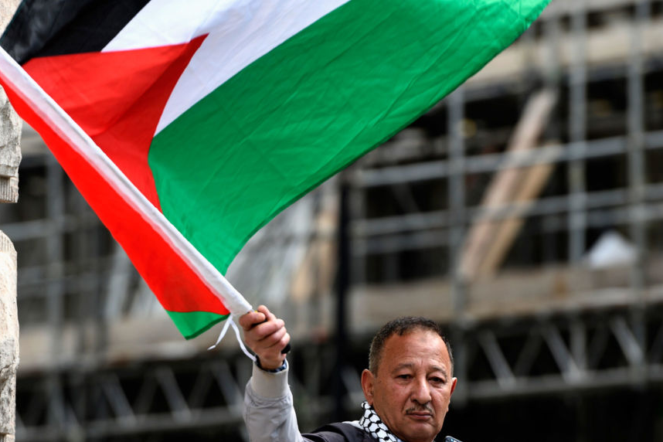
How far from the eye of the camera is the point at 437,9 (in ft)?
31.3

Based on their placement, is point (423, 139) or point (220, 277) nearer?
point (220, 277)

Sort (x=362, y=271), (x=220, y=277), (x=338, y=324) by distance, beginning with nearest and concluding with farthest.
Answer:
(x=220, y=277), (x=338, y=324), (x=362, y=271)

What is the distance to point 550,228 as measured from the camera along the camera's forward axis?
40809mm

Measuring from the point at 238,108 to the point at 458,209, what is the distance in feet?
88.4

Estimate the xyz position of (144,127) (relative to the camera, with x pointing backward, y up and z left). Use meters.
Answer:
(-8.79, 0.21, 0.42)

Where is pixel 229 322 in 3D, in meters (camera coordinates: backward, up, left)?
(-8.01, -0.21, 0.21)

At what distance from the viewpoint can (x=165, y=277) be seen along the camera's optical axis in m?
8.26

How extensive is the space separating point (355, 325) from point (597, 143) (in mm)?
2978

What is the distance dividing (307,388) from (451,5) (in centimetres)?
2689

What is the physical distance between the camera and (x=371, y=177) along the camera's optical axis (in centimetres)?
3982

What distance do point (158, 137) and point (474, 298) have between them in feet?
87.0

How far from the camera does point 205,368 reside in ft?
125

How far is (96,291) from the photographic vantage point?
132ft

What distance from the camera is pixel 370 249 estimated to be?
40944 mm

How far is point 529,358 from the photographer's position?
35330 mm

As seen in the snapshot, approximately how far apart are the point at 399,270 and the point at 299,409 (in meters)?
10.4

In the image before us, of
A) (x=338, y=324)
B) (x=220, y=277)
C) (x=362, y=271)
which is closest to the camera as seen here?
(x=220, y=277)

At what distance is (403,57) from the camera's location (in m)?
9.46

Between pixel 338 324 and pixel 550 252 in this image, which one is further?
pixel 550 252

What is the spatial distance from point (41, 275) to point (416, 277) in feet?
14.3

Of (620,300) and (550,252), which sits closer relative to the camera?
(620,300)

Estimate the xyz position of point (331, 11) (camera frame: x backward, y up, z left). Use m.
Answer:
(-9.32, 0.49, 0.00)
